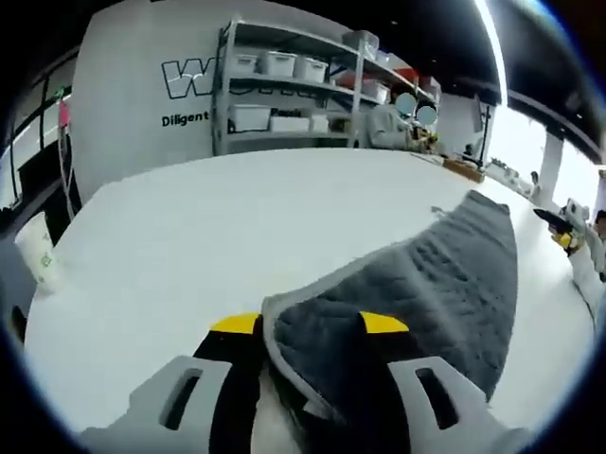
**Question:** How far do you reckon the spot at (x=178, y=203) is from the spot at (x=224, y=190), in centimetres? Reply in plain English.
**Answer:** I get 8.8 centimetres.

**Question:** Could you estimate how far the spot at (x=373, y=92) is from the camera, in centimetres? Reply in plain English.
**Answer:** 225.2 centimetres, roughly.

**Question:** Please estimate how far the spot at (x=393, y=178) lies from the spot at (x=246, y=231). I need it in centimetres. Reply in plain English.
**Answer:** Around 42.9 centimetres, point to point.

